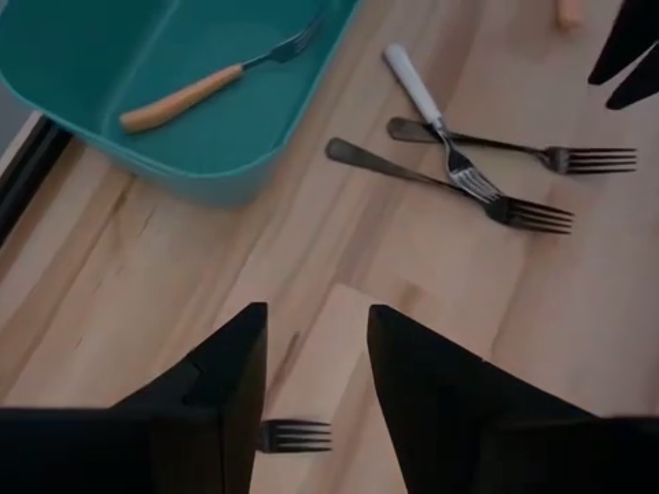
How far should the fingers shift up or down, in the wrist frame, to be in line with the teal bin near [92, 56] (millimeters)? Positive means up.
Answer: 80
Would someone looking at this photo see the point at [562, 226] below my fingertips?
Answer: no
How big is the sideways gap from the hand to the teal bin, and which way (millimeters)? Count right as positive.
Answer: -161
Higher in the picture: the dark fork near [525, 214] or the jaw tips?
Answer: the dark fork near [525, 214]
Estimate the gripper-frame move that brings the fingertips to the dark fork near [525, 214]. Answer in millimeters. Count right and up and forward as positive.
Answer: 192, -43, 267
